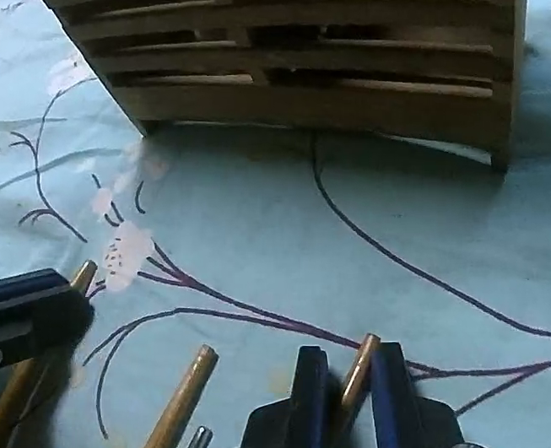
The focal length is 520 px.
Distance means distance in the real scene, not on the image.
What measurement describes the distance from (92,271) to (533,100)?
0.510ft

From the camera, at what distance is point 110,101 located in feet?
0.715

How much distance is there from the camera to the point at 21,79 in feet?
0.877

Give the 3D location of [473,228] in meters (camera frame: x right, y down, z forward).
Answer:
(0.053, 0.001, 0.132)

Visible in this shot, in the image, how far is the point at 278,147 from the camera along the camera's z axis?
169mm

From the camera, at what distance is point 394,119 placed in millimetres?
142

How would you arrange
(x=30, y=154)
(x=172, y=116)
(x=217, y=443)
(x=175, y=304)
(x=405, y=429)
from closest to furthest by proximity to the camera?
(x=405, y=429)
(x=217, y=443)
(x=175, y=304)
(x=172, y=116)
(x=30, y=154)

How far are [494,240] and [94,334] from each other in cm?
12.1

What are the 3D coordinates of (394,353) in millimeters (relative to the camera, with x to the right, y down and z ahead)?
(27, 29, 113)

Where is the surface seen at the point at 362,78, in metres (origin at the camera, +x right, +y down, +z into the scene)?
(0.023, -0.040, 0.137)

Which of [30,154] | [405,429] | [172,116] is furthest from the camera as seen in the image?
[30,154]

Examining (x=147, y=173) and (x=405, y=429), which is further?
(x=147, y=173)

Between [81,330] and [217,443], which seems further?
[81,330]

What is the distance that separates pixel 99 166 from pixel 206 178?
5.3 centimetres

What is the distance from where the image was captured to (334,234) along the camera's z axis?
145mm

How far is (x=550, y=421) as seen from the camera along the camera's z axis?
100 millimetres

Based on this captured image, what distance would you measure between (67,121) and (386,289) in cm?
16.7

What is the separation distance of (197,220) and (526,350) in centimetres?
10.4

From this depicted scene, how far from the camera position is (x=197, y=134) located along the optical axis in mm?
186

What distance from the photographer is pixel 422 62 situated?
121 millimetres

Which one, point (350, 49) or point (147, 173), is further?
point (147, 173)

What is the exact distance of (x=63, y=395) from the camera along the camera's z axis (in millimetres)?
147

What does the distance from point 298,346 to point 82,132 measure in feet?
0.461
